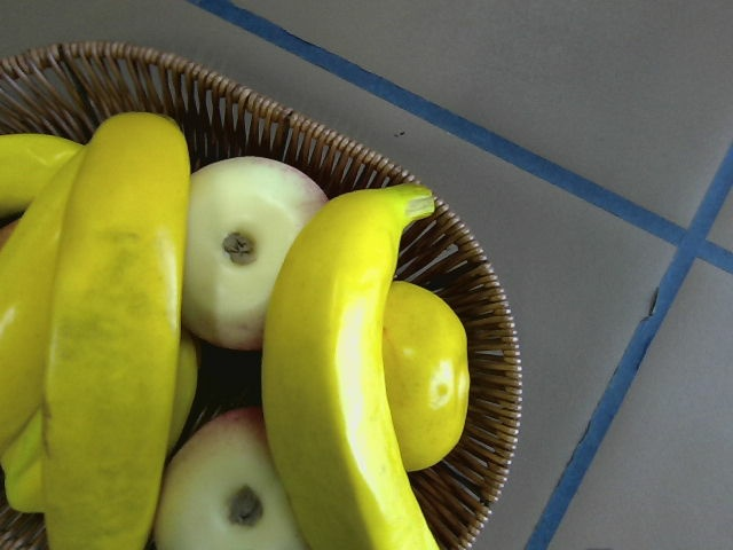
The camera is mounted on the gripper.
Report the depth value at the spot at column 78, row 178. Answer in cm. Roughly 16.7 centimetres from the viewpoint.
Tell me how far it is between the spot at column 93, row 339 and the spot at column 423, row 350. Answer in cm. About 10.8 centimetres.
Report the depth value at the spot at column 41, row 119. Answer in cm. That's 25.5 centimetres.
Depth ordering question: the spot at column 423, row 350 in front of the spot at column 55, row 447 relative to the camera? no
